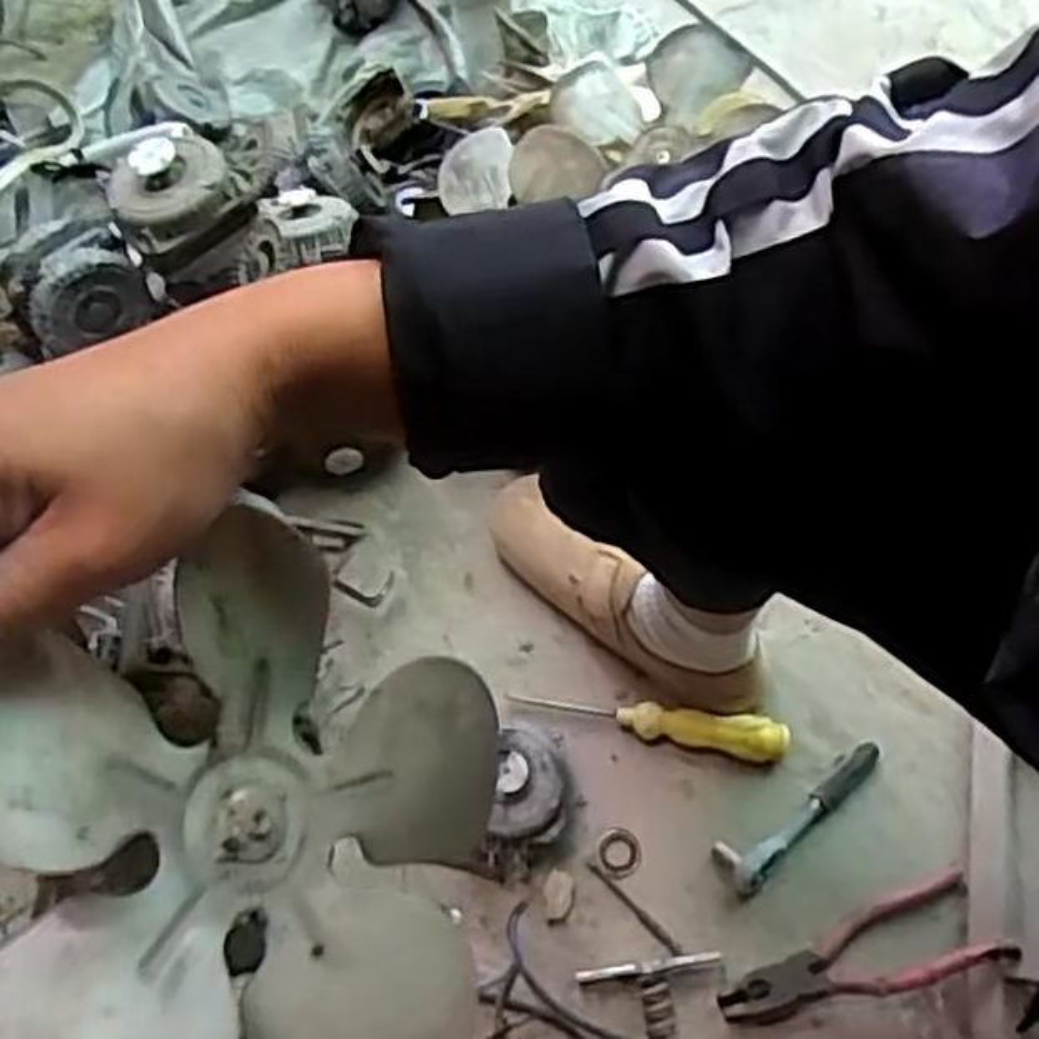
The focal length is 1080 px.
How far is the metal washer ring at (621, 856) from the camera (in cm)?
78.0
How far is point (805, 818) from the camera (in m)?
0.766
